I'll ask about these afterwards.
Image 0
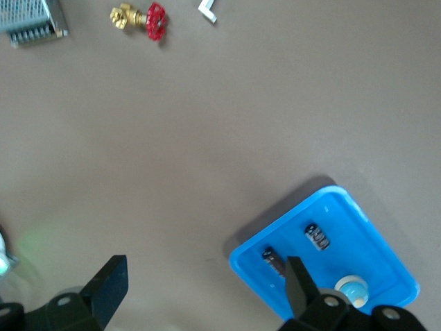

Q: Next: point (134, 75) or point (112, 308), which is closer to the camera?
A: point (112, 308)
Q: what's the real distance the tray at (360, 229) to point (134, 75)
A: approximately 0.508 metres
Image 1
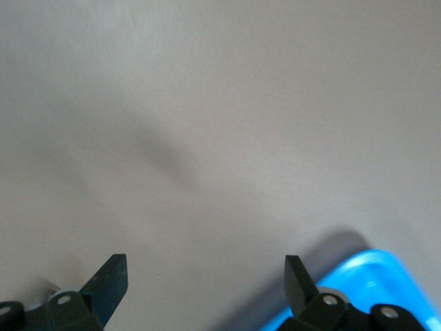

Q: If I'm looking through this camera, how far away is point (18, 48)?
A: approximately 0.217 metres
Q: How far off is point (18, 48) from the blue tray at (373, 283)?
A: approximately 0.411 metres
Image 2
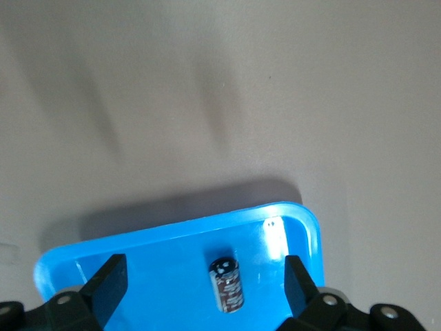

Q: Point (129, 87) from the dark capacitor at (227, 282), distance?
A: approximately 0.197 metres
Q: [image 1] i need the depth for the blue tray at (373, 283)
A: approximately 0.295 metres
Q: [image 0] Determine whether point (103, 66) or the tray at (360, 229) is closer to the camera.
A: point (103, 66)
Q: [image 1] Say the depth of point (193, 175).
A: approximately 0.252 metres
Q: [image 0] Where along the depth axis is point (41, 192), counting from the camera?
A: approximately 0.528 metres
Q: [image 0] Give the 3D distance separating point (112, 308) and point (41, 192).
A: approximately 0.499 metres
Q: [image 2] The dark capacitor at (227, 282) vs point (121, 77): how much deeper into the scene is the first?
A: approximately 0.034 metres
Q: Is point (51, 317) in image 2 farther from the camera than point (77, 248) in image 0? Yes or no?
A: no
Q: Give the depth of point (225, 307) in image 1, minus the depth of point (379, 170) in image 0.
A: -0.213 metres
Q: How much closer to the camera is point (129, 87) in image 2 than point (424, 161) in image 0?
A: 0.262 metres
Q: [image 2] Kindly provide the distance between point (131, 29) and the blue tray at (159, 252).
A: approximately 0.204 metres
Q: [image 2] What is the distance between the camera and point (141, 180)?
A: approximately 0.249 metres
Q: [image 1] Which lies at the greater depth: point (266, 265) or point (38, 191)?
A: point (266, 265)
